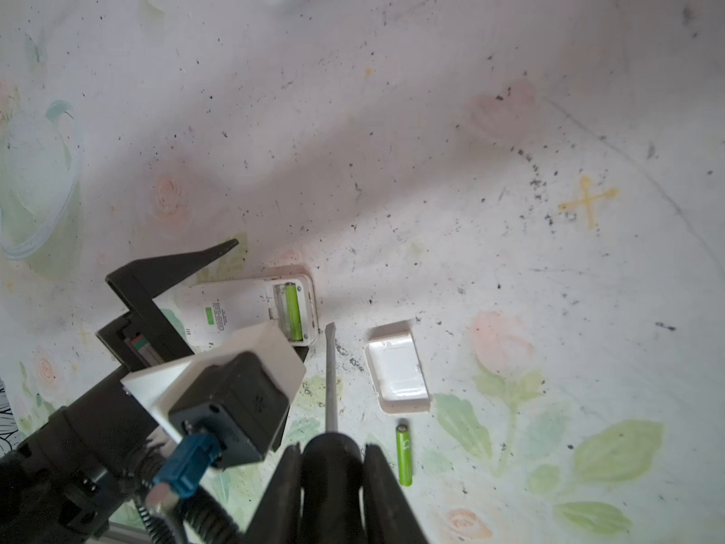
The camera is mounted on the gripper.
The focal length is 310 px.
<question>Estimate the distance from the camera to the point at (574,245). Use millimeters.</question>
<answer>~187 millimetres</answer>
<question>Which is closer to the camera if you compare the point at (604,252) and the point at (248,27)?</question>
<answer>the point at (604,252)</answer>
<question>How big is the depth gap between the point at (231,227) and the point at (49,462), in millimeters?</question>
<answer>~135 millimetres</answer>
